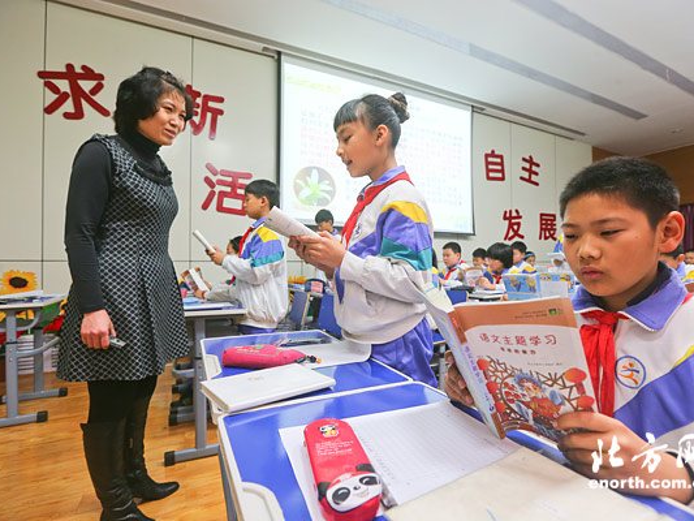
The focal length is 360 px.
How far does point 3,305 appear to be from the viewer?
2.16m

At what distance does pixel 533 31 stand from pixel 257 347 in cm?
423

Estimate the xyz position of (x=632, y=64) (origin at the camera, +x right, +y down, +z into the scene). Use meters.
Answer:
(3.41, -2.34, 4.26)

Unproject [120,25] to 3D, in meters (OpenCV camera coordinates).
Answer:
(-2.09, -2.17, 3.42)

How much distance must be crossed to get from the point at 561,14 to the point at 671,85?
2.69 m

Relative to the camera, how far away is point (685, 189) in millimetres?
7286

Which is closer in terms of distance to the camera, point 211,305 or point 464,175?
point 211,305

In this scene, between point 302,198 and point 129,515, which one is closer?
point 129,515

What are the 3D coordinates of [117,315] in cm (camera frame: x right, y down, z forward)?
(-68, 16, 110)

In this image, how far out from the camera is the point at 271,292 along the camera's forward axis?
2.26 meters

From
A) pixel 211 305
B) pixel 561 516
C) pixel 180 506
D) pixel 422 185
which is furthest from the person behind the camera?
pixel 422 185

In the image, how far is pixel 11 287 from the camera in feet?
10.2

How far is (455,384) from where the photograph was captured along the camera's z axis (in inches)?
24.8

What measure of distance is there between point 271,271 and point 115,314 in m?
1.11

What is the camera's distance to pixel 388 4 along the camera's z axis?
3224mm

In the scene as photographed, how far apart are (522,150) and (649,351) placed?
6.15 m

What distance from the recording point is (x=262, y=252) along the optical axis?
6.99ft

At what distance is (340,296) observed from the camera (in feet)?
3.44

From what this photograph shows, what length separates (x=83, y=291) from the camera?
104 cm

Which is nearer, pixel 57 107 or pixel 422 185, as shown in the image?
pixel 57 107

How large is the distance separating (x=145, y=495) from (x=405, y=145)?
14.0 feet

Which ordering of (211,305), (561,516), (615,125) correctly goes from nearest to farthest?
(561,516) → (211,305) → (615,125)

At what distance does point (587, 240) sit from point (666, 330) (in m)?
0.18
